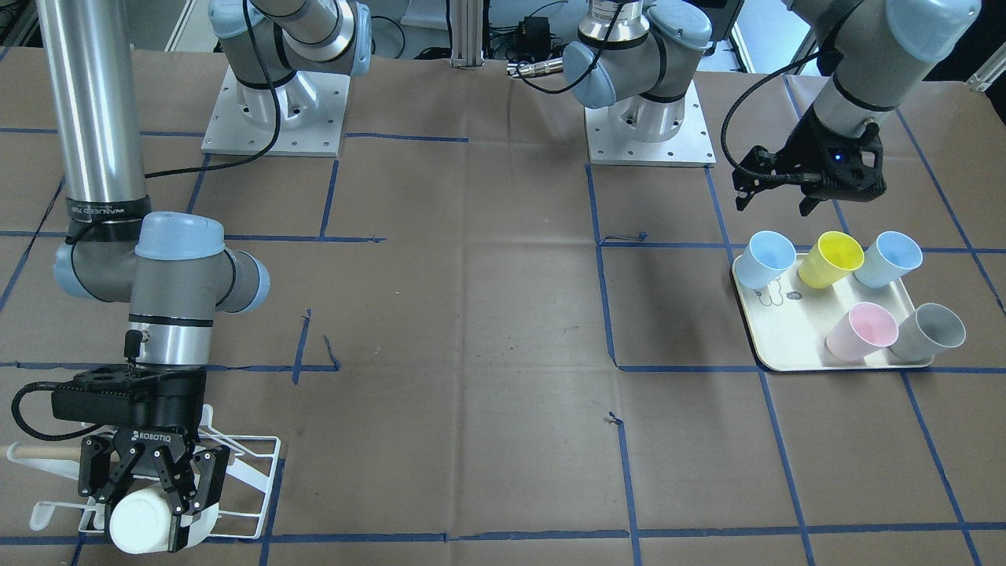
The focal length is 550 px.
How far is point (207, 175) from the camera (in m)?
1.03
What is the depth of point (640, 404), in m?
0.83
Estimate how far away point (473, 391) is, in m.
0.83
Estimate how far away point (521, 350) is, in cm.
87.4
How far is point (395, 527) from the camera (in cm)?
73.8
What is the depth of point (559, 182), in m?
1.05
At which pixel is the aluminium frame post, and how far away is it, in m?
(466, 16), 1.090 m
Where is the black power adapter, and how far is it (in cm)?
(534, 31), 227.1 cm
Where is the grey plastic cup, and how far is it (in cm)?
(930, 330), 87.8 cm
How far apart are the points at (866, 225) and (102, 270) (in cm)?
121.7
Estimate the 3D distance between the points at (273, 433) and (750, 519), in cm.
68.7
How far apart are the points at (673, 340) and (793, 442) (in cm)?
22.7
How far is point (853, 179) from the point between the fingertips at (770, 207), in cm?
18.0
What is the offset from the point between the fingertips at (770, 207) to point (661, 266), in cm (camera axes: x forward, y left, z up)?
19.5, 9.8, -7.4
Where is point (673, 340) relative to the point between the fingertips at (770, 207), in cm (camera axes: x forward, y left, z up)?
12.6, 9.9, -19.9
